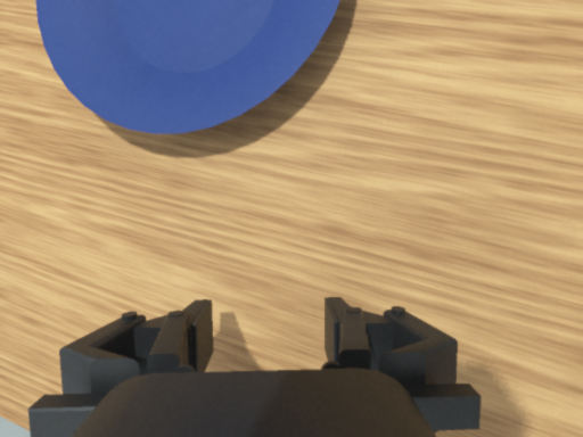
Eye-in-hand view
Guess how far the point at (297, 255) is from the lens. Measure in millimetres.
Answer:
It's roughly 139 millimeters from the lens.
The point at (112, 105) — depth? Measure in millimetres.
Answer:
The camera is 143 millimeters from the point at (112, 105).
Using depth, how far is the point at (136, 248) from the point at (297, 255)? Measure in millimetres.
Answer:
Looks like 81 millimeters.
